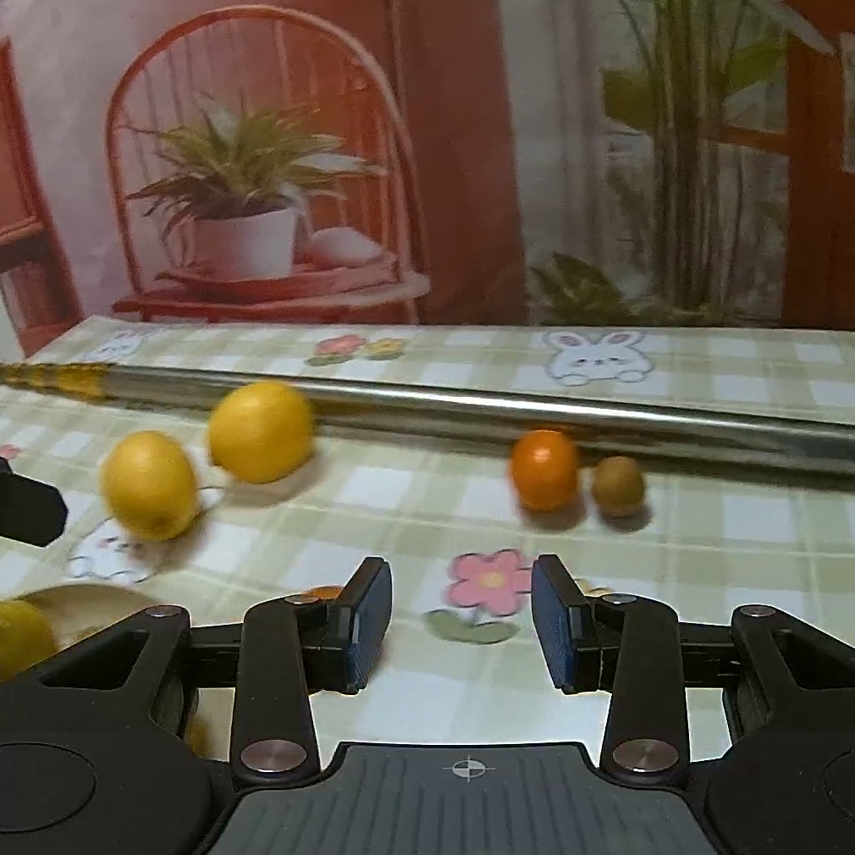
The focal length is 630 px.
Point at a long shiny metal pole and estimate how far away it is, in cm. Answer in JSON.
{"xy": [659, 418], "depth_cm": 31.4}
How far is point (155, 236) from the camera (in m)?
0.739
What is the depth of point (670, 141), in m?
0.564
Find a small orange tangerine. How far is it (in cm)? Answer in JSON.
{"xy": [545, 470], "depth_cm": 29.3}
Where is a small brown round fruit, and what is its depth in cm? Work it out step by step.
Pixel: (618, 484)
Edge pixels: (618, 456), (618, 519)
Span in pixels = 519 - 456 = 63 px
Physical span ~ 2.9 cm
Distance from the camera = focal length * physical span / span in pixels = 630 * 2.9 / 63 = 29.0 cm
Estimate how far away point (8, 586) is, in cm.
29.2
